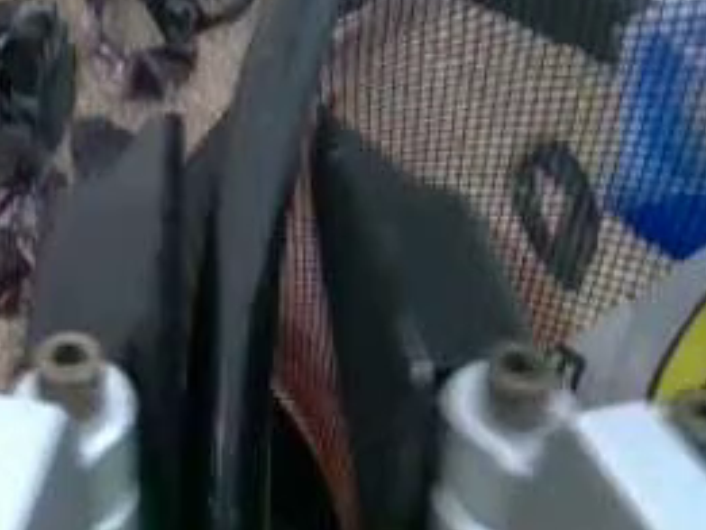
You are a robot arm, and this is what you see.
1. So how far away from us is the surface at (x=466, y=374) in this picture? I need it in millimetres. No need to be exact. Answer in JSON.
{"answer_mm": 95}
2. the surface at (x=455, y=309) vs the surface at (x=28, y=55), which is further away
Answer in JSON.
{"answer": "surface at (x=28, y=55)"}
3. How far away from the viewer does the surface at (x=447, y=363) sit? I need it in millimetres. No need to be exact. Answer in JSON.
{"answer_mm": 96}
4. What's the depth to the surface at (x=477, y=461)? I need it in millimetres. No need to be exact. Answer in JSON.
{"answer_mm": 90}
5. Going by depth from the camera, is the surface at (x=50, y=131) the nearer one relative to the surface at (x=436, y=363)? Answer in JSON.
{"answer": false}
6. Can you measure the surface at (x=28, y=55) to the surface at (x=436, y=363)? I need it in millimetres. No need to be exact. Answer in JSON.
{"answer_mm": 323}
